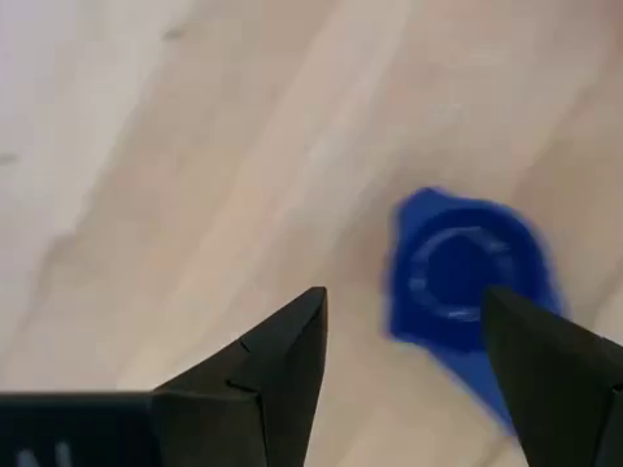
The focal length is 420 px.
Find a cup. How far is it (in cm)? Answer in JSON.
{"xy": [462, 275], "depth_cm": 13.7}
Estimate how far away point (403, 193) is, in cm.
15.7
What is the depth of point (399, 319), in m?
0.139
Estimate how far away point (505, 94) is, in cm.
15.1
